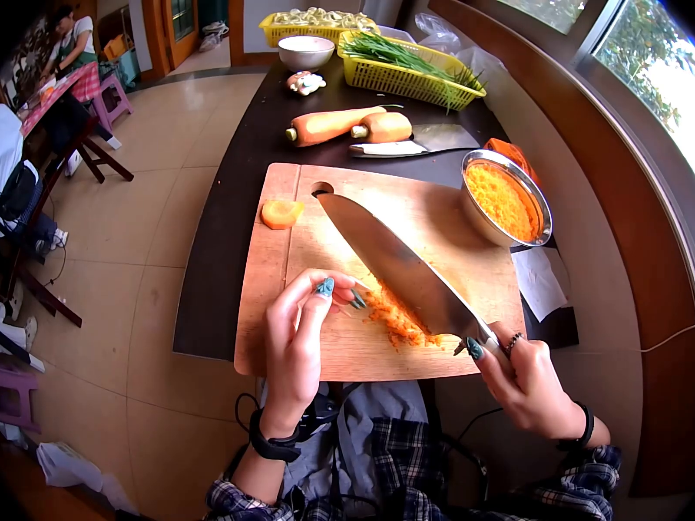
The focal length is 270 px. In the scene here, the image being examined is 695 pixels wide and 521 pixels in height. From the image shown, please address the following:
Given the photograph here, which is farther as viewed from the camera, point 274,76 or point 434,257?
point 274,76

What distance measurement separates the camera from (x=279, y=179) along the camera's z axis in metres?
0.32

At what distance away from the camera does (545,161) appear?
468 mm

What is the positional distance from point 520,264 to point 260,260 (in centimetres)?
37.0

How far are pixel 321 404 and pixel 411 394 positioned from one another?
1.001 feet

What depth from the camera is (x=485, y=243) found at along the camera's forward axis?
0.34m

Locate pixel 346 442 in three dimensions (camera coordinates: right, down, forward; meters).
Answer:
(-0.004, 0.336, 0.409)

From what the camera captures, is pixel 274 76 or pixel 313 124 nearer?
pixel 313 124

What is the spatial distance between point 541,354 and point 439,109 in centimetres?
55.8

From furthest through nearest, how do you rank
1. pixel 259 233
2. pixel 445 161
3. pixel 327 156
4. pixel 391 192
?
pixel 445 161 > pixel 327 156 > pixel 391 192 > pixel 259 233

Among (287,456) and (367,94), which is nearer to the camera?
(287,456)

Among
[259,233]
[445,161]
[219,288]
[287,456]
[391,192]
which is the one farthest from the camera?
[445,161]

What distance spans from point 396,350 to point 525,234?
0.24 meters

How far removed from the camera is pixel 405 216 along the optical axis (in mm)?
326

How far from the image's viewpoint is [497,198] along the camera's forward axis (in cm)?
31.3

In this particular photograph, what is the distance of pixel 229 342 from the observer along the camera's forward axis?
23.0 cm

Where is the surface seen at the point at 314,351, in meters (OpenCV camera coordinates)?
(-0.022, 0.062, 0.173)

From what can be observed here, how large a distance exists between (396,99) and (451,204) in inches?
11.91

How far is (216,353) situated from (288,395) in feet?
0.34

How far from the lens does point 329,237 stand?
0.965 feet

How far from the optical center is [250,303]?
24.9cm

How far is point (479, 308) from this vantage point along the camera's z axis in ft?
0.95

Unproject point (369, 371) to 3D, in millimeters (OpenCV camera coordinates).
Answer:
(20, 106, 237)
